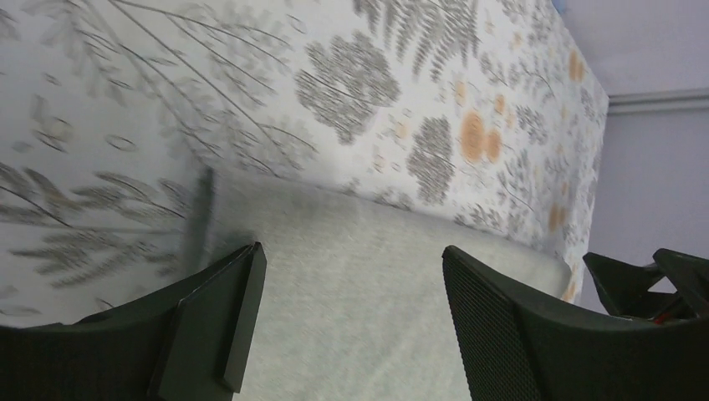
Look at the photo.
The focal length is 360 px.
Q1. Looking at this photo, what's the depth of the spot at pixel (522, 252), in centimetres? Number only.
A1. 38.3

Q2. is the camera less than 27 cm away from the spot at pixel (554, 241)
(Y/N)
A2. N

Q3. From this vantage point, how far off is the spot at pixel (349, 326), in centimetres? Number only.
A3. 20.6

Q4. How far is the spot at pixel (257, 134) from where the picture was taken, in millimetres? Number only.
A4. 152

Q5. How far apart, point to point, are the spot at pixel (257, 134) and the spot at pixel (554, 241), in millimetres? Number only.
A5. 471

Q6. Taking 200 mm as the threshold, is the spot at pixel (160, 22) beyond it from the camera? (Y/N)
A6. N

